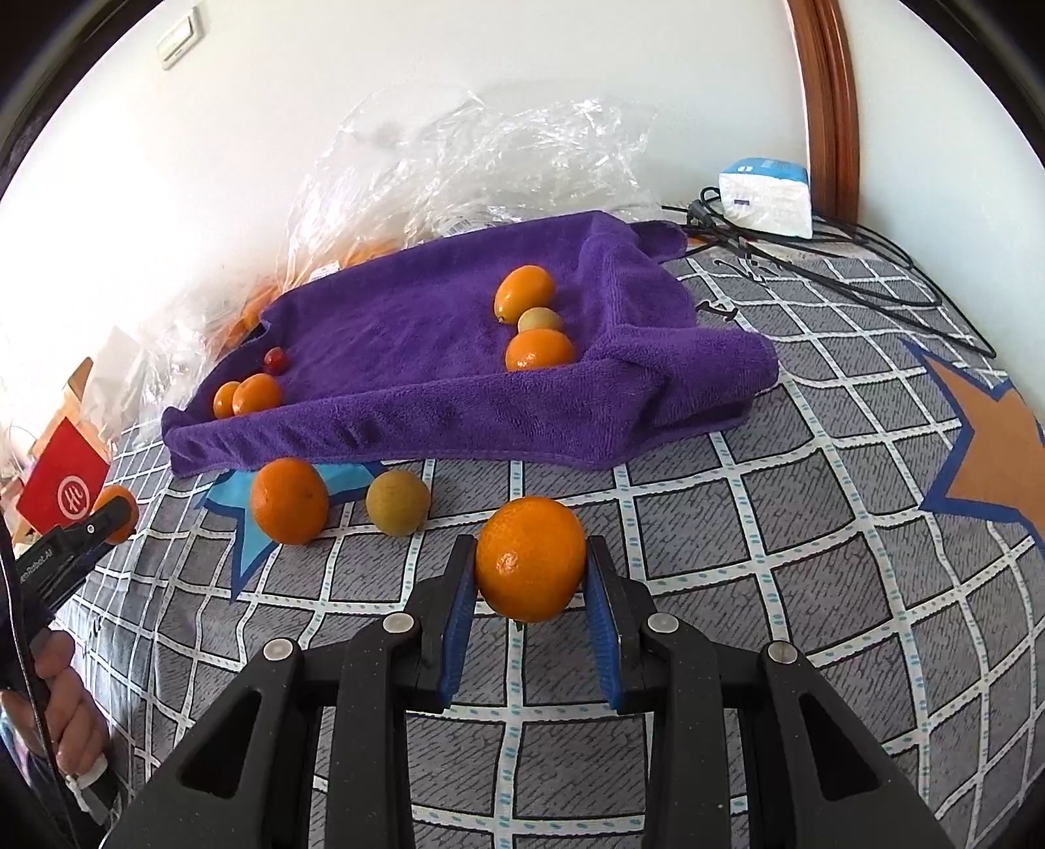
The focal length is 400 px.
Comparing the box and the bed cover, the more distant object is the box.
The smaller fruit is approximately 0.027 m in width.
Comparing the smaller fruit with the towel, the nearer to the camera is the smaller fruit.
